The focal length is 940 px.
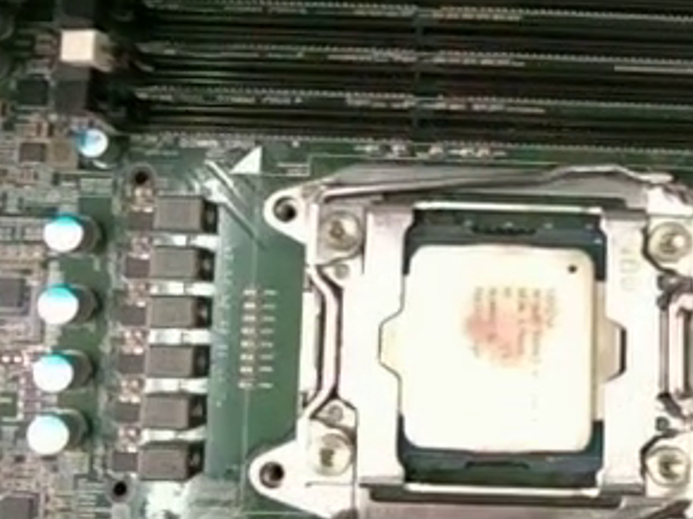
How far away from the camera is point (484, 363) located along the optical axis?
19.2cm

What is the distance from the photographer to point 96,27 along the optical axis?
20.1 centimetres

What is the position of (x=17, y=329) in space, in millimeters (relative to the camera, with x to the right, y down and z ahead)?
(-70, 15, 211)

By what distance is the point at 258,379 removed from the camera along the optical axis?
205 millimetres

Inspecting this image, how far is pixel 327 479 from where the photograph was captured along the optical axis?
0.645ft

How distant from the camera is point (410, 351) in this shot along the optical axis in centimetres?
19.5

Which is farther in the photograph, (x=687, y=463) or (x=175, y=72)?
(x=175, y=72)

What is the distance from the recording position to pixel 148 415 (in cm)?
20.0

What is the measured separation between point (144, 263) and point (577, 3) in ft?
0.359

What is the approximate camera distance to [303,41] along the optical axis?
8.12 inches

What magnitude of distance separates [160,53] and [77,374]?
7.1 cm

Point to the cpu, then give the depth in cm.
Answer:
[491, 336], 19.3 cm

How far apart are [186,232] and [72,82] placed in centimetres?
3.8

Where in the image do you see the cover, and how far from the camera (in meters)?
(677,341), 0.190 meters

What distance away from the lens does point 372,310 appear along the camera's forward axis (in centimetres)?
19.7

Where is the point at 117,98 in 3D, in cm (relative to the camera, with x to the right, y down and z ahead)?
(-4.7, -3.3, 20.1)

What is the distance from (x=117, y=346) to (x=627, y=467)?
0.110 metres
